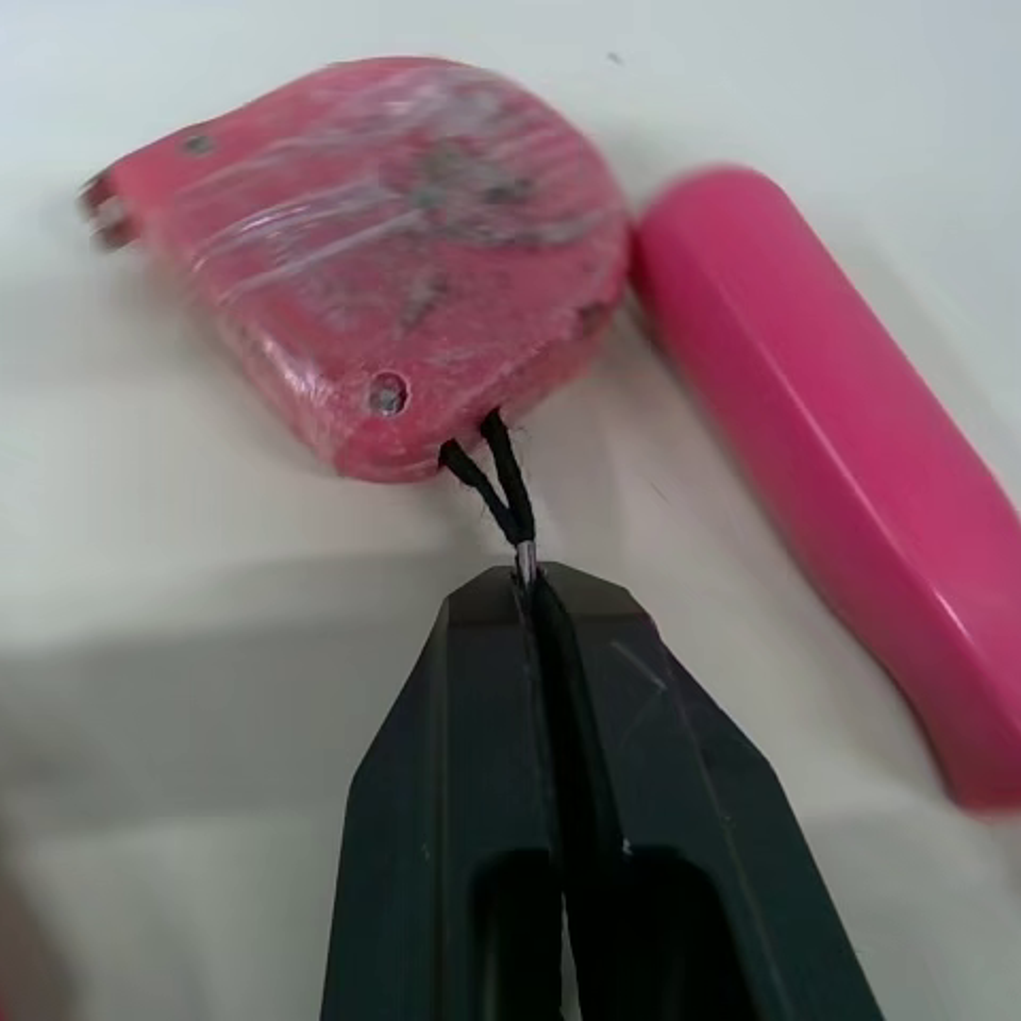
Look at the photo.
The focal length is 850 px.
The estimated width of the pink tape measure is 2.2 inches.
